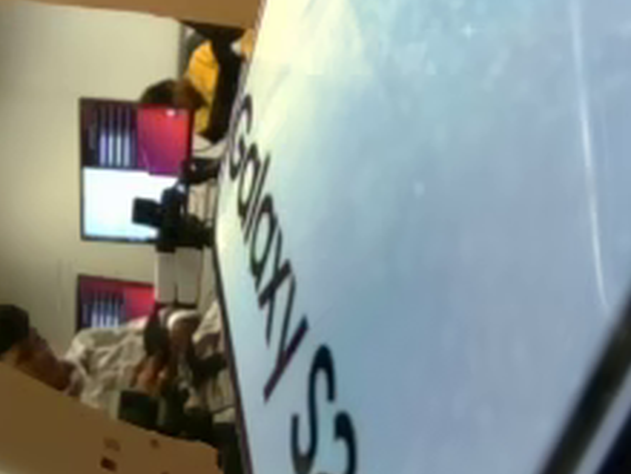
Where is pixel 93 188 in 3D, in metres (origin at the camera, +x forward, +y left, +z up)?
(2.554, 0.615, 0.133)

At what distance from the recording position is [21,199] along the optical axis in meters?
3.811

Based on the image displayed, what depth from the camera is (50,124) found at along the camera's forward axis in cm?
375.4

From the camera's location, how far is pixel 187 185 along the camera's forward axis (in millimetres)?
2493

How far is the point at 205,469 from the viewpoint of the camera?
0.416 meters

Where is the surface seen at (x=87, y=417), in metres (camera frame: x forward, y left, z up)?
(0.388, 0.097, -0.077)

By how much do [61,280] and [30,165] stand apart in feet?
1.626

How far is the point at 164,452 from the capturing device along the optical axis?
1.335 feet

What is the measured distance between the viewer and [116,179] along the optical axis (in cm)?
254.9

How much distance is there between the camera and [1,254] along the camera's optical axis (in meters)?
3.846

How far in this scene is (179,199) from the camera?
2.411m

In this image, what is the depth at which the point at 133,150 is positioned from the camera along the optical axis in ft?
8.403

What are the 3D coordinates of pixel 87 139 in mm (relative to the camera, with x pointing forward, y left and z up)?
(2532, 626, 266)
